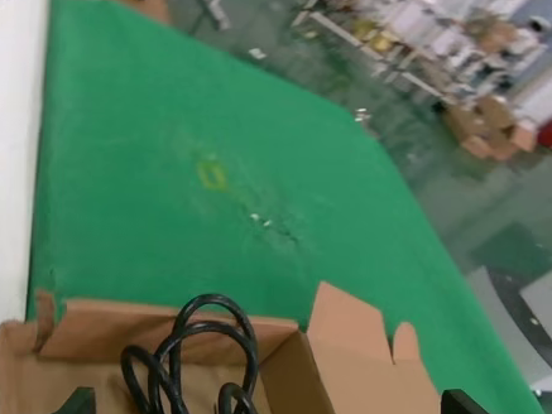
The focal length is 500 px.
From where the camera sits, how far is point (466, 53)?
4966mm

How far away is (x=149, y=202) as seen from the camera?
1.408 feet

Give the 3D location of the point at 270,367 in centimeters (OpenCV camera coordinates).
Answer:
(-0.4, 12.0, 37.3)

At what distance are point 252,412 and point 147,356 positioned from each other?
66mm

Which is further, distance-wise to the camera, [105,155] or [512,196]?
[512,196]

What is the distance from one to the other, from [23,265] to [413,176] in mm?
3281

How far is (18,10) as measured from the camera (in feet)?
1.648

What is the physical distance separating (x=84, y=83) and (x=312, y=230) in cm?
29.2

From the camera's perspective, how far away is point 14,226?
332 mm

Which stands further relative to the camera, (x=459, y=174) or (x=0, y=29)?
(x=459, y=174)

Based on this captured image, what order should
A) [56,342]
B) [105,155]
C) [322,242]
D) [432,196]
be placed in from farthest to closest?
[432,196] → [322,242] → [105,155] → [56,342]

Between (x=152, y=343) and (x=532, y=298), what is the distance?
7.462 feet

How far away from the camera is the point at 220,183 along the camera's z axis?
51.7cm

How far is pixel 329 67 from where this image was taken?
393.0 centimetres

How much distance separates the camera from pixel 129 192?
0.421m

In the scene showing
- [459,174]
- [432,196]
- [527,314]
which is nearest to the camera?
[527,314]

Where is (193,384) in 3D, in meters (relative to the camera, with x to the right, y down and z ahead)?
(-0.056, 0.120, 0.333)

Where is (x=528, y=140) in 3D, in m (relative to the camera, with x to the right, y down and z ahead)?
(2.353, -0.624, 4.818)

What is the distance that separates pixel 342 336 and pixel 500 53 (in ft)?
16.254

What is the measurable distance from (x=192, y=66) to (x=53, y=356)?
0.472m

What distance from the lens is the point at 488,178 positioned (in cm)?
433.3

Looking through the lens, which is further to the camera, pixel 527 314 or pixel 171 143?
pixel 527 314

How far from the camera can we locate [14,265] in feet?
1.026
